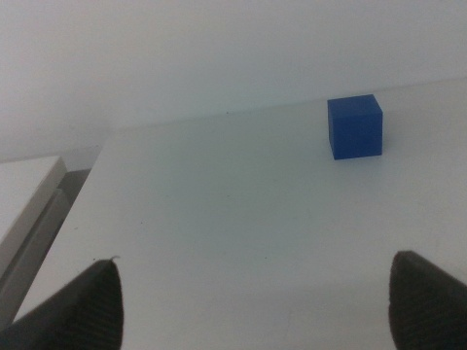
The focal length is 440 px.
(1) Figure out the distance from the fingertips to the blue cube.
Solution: 36 cm
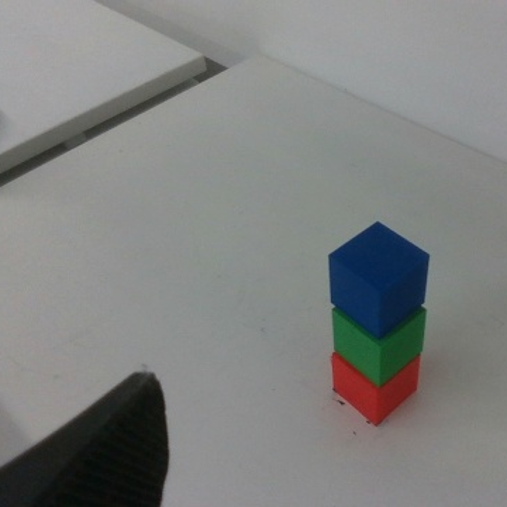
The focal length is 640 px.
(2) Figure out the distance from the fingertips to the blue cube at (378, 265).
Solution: 31 cm
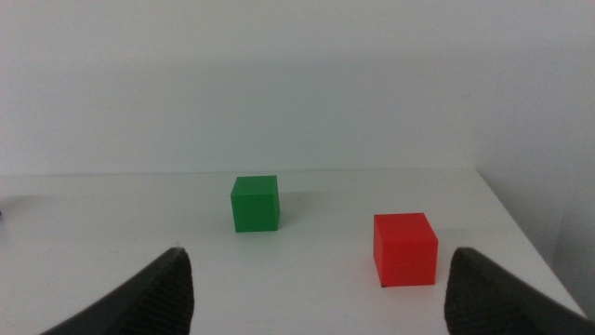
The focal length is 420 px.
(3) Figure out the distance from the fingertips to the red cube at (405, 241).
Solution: 27 cm
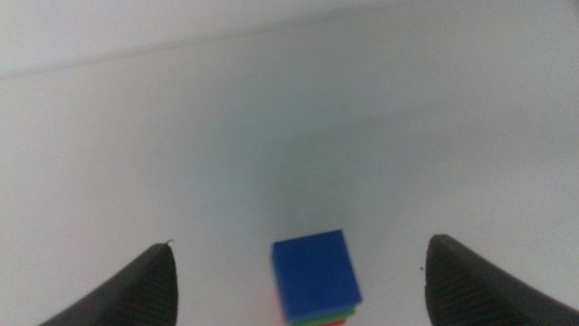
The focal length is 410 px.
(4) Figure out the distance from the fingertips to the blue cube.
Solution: 15 cm
